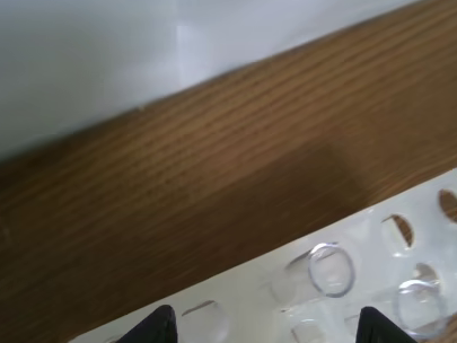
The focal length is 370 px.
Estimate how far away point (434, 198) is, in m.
0.16
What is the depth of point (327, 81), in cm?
29.0
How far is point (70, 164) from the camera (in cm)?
23.6
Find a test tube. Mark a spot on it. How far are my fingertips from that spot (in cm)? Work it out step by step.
Where the fingertips would meet: at (266, 328), depth ≈ 9.7 cm
Test tube: at (315, 276), depth ≈ 14.8 cm
Forward = object depth − fingertip depth = 14.8 − 9.7 = 5.1 cm
Right of the fingertips ≈ 2.0 cm
Down from the fingertips ≈ -0.2 cm
Total distance = √(forward² + right² + down²) = √(5.1² + 2.0² + (-0.2)²) = 5.5 cm
